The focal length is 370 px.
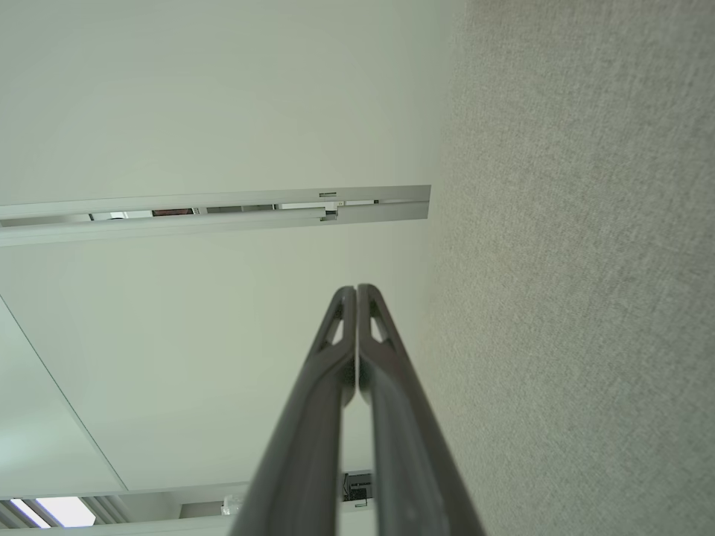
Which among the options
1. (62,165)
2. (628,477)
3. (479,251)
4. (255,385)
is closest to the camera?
(628,477)

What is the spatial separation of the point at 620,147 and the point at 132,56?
73.1cm

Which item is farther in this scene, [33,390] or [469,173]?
[33,390]

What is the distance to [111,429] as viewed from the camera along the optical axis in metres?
1.09

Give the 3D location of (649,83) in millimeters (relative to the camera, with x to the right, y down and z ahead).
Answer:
(114, -72, 143)

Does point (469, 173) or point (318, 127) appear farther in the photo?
point (318, 127)

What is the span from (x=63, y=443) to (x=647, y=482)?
1.50 m

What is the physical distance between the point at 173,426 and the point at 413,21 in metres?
1.22

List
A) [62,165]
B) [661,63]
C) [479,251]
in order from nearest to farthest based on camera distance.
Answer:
1. [661,63]
2. [479,251]
3. [62,165]

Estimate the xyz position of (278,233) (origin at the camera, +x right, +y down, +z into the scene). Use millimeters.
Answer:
(-175, -76, 800)

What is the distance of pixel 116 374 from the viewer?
975mm

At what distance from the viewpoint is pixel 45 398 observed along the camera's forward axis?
3.270 ft

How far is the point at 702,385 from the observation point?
5.23 inches

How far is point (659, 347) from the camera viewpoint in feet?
0.49

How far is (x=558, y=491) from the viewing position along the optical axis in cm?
21.4

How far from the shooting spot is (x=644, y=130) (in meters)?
0.15

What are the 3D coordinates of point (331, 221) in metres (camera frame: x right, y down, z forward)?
(-0.059, -0.101, 0.796)

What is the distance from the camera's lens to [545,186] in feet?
0.69

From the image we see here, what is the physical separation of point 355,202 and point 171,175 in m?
0.37

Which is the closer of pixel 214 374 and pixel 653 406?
pixel 653 406

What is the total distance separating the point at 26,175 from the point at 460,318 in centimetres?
84.9

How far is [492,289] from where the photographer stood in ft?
0.90

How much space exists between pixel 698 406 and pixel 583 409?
0.06 metres
